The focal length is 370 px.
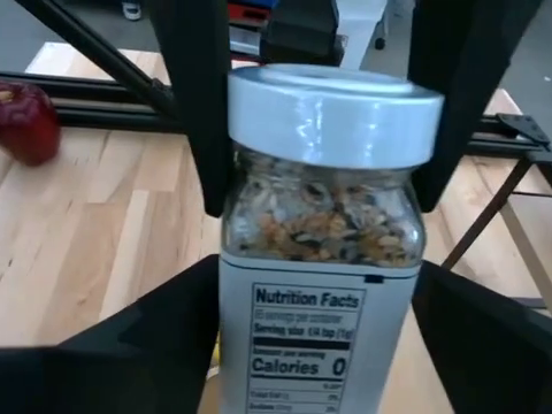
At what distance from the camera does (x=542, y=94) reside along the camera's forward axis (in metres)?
2.243

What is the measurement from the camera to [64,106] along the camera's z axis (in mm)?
454

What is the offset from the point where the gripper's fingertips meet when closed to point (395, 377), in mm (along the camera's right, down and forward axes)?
(89, 127, 205)

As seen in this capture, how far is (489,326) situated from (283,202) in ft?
0.153

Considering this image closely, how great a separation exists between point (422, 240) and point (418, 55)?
0.049 m

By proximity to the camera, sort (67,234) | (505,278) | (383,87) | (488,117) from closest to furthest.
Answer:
(383,87) → (67,234) → (505,278) → (488,117)

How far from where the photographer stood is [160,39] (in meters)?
0.072

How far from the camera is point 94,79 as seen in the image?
1.609 feet

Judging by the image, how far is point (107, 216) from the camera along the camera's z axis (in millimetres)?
384

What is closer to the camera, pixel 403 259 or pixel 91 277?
pixel 403 259

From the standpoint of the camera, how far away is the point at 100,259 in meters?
0.353

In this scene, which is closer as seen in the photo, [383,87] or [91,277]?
[383,87]

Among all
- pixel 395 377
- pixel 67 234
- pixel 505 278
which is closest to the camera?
pixel 395 377

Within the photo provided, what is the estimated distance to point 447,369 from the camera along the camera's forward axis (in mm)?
85

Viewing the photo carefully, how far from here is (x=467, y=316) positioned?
0.078 m

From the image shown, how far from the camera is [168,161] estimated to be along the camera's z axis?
0.443 metres

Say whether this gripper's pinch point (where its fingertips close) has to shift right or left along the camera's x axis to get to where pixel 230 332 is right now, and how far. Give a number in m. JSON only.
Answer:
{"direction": "left", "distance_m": 0.024}

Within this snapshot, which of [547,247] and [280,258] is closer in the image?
[280,258]

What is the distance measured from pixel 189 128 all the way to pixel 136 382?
0.048 metres

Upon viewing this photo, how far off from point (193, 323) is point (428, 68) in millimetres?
78

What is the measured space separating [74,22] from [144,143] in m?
0.141

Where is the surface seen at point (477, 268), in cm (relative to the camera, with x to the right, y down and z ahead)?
(22.0, 6.7, 39.8)

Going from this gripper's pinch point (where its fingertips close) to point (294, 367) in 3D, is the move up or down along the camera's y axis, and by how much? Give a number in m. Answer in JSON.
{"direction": "down", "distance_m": 0.018}

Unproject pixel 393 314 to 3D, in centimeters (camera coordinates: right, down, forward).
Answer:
(2.5, 2.3, 7.9)

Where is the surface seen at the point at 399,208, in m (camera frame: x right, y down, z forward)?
(0.024, 0.000, 0.072)

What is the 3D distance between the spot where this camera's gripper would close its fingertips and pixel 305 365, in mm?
30

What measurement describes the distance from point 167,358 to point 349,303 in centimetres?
3.7
